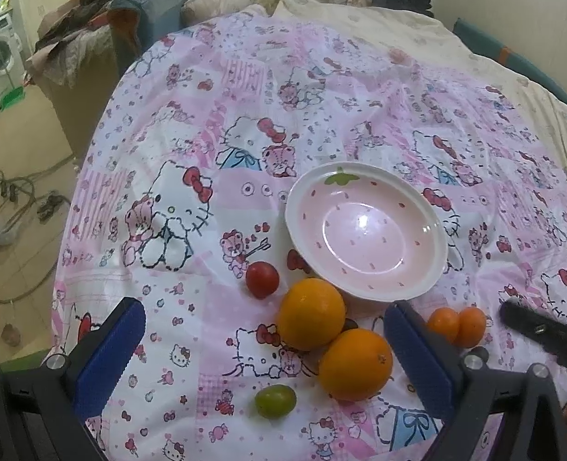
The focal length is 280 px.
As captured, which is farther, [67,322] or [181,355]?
[67,322]

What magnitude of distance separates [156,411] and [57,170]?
4.106 ft

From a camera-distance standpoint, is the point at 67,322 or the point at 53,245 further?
the point at 53,245

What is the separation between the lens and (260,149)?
377mm

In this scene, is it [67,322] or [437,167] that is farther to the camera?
[437,167]

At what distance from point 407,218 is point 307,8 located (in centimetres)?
82.4

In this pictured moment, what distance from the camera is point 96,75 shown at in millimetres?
551

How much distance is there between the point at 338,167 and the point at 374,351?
24.1cm

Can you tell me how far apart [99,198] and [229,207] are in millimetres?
180

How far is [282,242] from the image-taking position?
0.974ft

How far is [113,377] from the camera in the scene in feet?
0.24

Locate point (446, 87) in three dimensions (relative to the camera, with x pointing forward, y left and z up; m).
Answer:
(0.604, -0.450, 0.377)

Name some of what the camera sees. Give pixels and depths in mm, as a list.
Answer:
- empty pink strawberry-print bowl (366,231): 334 mm
- red tomato (262,279): 254 mm
- pink patterned sheet (354,109): 484 mm
- green grape (274,401): 184 mm

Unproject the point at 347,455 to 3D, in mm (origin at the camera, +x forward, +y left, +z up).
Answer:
(169, -55, -179)

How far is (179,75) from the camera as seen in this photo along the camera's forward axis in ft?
1.40

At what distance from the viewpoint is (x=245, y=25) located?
1.936ft

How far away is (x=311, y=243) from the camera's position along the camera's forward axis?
306mm

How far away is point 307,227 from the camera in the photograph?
31.7 cm
